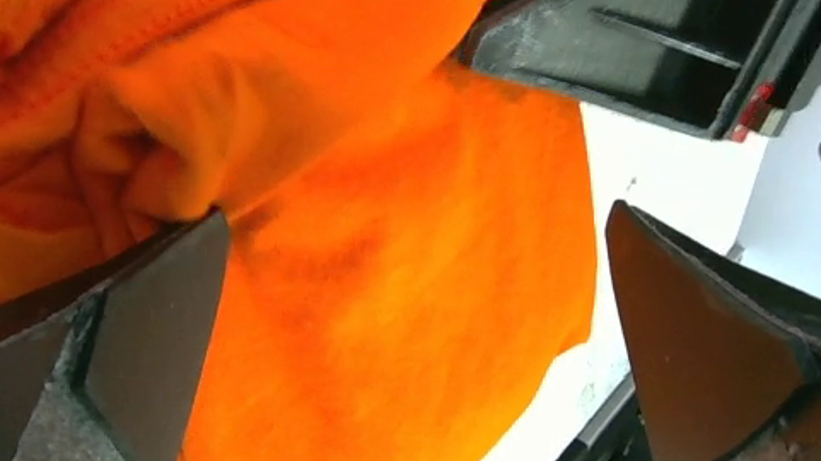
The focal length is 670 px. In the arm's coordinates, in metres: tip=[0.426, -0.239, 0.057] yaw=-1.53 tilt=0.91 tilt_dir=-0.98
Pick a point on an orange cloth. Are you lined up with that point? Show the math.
Orange cloth: pixel (133, 55)
Going straight down, the gripper lands at: (353, 188)
Gap right in the image ≈ -0.043 m
Gap up in the image ≈ 0.043 m
Image right, in the arm's axes = (cos(yaw), sin(yaw)) = (cos(-1.53), sin(-1.53)) = (0.041, -0.999)
Image up, in the arm's axes = (-sin(yaw), cos(yaw)) = (0.999, 0.041)
Move = gap right * image right + gap up * image up = -0.043 * (0.041, -0.999) + 0.043 * (0.999, 0.041) = (0.041, 0.045) m
Goal = tip + move = (0.426, -0.239) + (0.041, 0.045) = (0.467, -0.194) m
Length of the move = sqrt(0.041^2 + 0.045^2) = 0.061 m
Lined up (within 0.02 m)? 0.061 >= 0.02, so no
